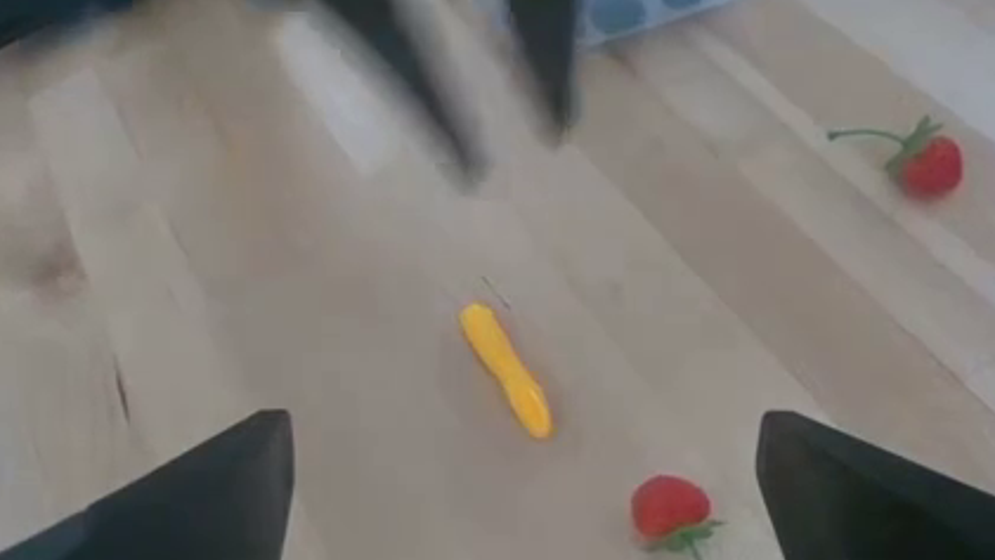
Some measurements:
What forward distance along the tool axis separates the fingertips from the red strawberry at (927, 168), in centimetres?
approx. 22.1cm
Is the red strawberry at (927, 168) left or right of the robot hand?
right
